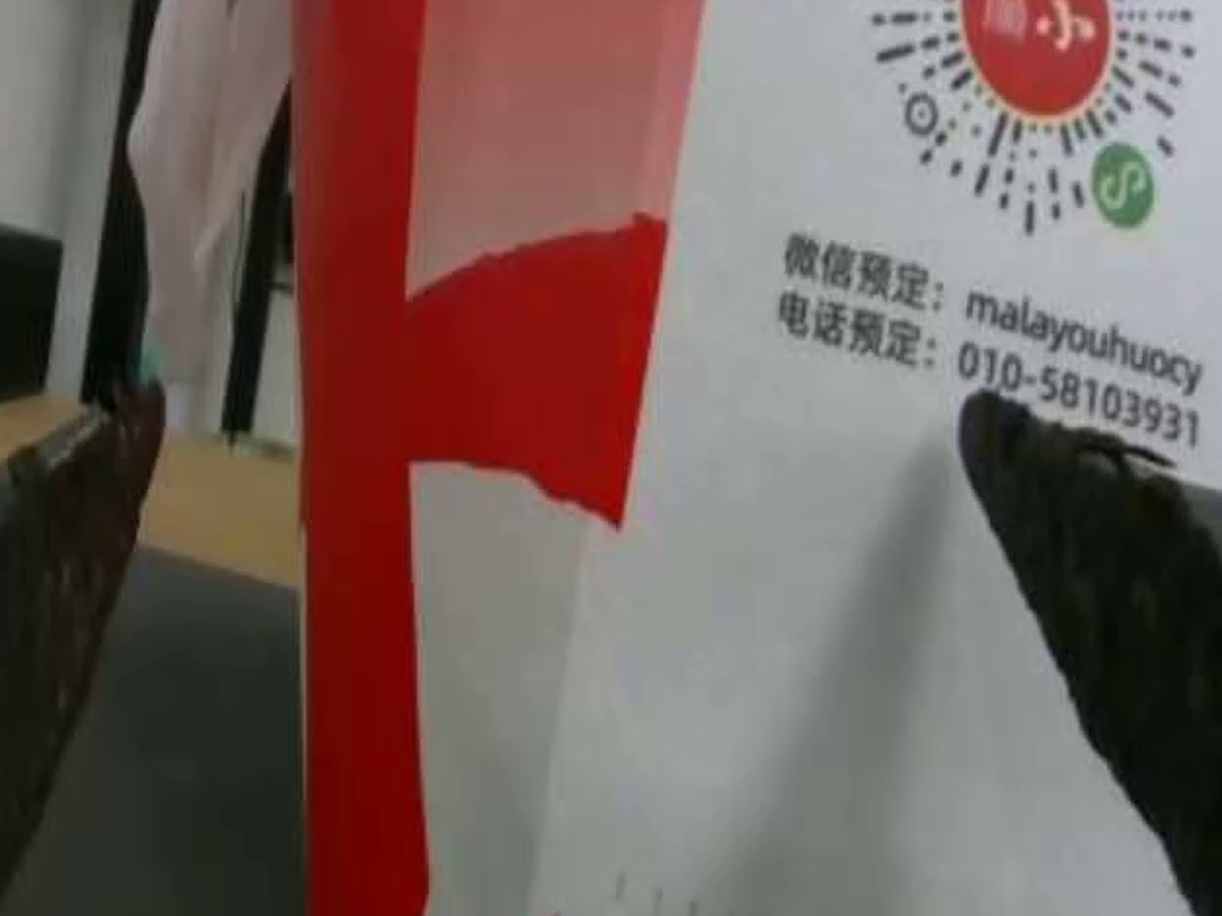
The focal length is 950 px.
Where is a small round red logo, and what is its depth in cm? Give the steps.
Position in the image: (1037, 8)
Edge pixels: (961, 17), (1111, 17)
Apparent size = 1111 − 961 = 150 px
Actual size ≈ 2.2 cm
Depth = focal length × actual size / apparent size = 950 × 2.2 / 150 = 13.9 cm
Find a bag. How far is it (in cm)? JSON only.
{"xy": [790, 76], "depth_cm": 13.1}
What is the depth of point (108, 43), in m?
0.958
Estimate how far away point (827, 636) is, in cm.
12.6
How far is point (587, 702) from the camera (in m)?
0.128
